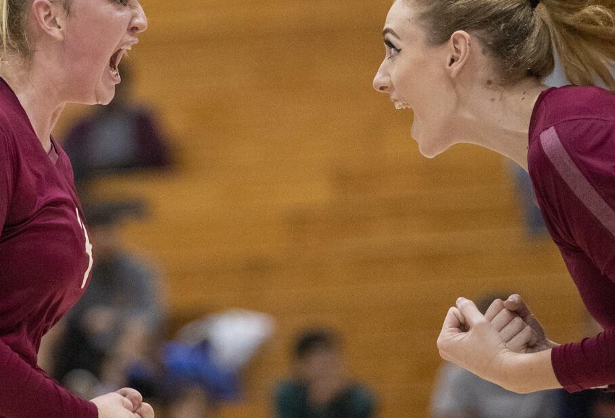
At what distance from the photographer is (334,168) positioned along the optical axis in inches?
631

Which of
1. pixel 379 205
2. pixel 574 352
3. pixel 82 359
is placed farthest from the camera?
pixel 379 205

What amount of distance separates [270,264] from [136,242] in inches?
41.6

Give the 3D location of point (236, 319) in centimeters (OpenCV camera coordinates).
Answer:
(-40, 63, 1363)

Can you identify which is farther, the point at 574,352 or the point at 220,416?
the point at 220,416

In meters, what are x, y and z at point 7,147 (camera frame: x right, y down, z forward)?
(-0.49, -0.10, 3.95)

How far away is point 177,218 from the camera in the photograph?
51.5ft

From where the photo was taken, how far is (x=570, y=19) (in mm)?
4621

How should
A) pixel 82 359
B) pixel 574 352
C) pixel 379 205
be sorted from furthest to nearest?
1. pixel 379 205
2. pixel 82 359
3. pixel 574 352

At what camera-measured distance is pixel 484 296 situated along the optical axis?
1243cm

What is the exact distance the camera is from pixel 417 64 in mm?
4790

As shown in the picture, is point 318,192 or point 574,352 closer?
point 574,352

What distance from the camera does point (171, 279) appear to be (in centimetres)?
1524

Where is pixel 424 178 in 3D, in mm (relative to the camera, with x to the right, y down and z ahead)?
(760, -198, 15649)

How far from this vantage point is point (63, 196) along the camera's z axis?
13.8 ft

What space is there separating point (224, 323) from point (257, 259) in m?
1.54

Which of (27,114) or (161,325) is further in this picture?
(161,325)

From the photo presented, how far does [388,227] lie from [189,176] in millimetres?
1797

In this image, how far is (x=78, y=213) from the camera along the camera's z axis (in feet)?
14.3

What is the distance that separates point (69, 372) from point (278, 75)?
5.39 m

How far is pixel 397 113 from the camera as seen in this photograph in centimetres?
1644

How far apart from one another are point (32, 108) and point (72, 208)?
8.4 inches

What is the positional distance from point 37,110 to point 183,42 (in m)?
14.0
